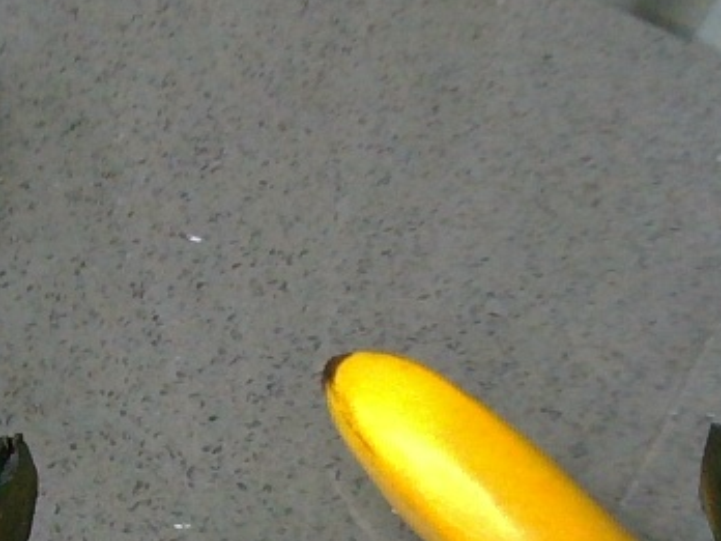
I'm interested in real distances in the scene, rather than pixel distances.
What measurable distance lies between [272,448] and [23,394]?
0.077 metres

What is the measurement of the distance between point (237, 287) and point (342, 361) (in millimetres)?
56

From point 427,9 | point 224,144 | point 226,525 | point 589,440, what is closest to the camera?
point 226,525

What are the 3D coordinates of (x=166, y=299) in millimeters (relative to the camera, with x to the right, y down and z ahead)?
(-63, 9, 261)

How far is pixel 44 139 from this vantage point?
0.293 meters

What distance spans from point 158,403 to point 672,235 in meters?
0.181

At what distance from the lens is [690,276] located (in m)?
0.284

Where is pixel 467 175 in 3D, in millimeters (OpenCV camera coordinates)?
(37, -34, 299)

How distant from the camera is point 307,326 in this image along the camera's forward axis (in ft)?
0.853

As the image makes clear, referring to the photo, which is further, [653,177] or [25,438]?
[653,177]

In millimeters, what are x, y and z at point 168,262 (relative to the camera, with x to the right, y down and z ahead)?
(-64, -3, 269)

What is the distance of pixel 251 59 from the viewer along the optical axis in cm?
32.4

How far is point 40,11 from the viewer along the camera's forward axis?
0.331 metres

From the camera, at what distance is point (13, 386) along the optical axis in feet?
0.789

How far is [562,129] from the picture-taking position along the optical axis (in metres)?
0.315

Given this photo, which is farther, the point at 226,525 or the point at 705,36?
the point at 705,36

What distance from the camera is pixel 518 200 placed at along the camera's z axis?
295 millimetres

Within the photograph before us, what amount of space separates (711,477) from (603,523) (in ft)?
0.329

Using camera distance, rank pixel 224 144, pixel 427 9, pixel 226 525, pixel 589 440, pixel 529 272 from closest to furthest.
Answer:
1. pixel 226 525
2. pixel 589 440
3. pixel 529 272
4. pixel 224 144
5. pixel 427 9

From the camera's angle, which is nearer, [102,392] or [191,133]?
[102,392]

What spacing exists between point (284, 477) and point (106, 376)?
0.063 meters

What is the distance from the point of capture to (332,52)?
1.077 feet

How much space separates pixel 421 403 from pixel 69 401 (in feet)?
0.348
